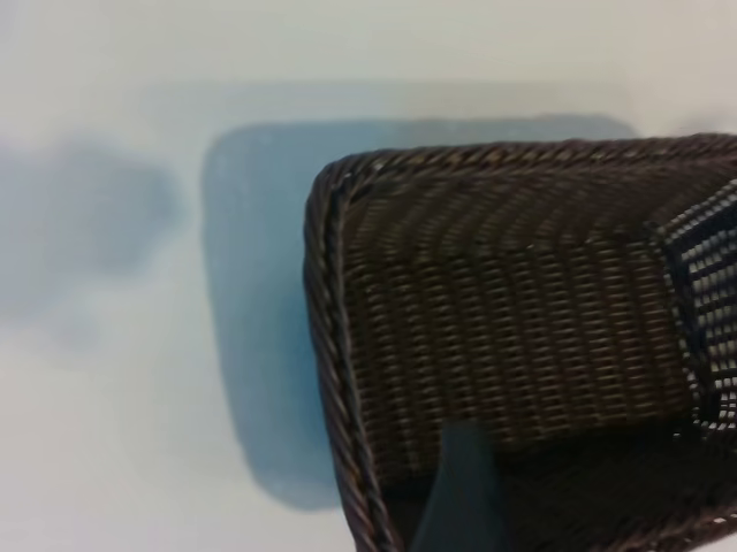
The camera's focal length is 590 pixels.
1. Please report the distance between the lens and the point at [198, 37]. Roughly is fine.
34 centimeters
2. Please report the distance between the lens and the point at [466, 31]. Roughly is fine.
42 centimeters
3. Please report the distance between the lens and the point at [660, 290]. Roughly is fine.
41 centimeters
